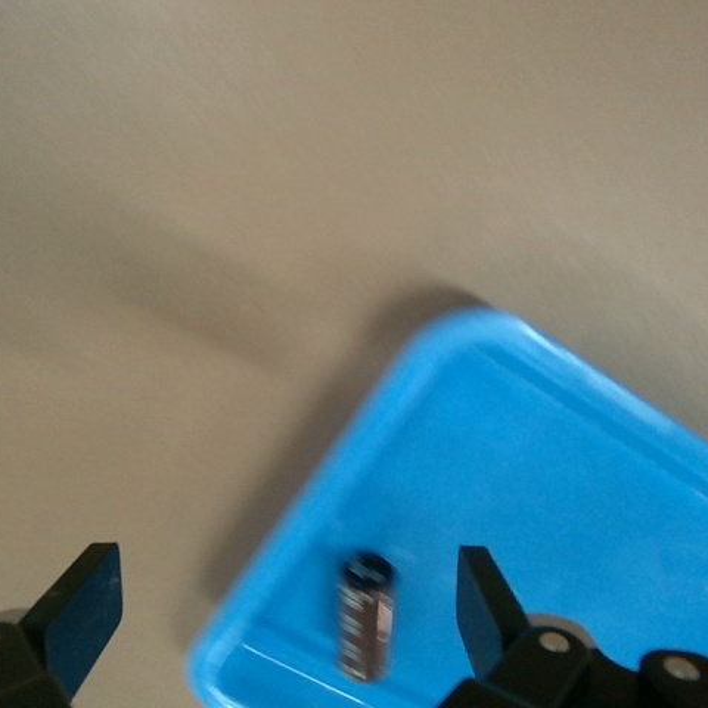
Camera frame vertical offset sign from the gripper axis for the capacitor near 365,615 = down
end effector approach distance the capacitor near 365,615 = 11.8 centimetres
